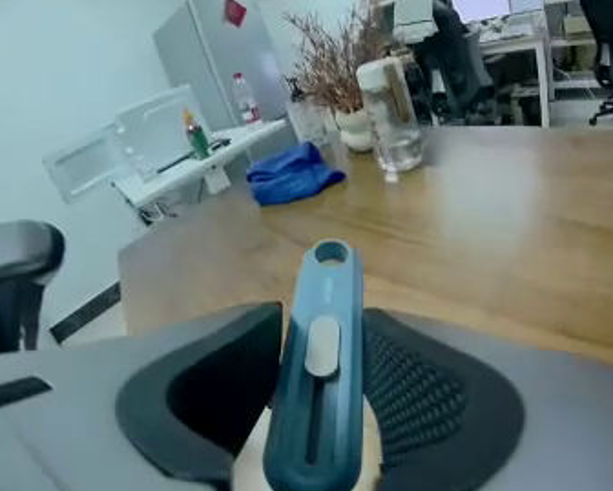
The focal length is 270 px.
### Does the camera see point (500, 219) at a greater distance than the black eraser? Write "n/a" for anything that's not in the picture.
n/a

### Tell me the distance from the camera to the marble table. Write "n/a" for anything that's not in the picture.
n/a

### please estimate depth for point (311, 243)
338 mm.

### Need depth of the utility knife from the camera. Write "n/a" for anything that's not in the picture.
119 mm.

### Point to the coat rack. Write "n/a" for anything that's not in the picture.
n/a

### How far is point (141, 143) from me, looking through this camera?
877 mm.

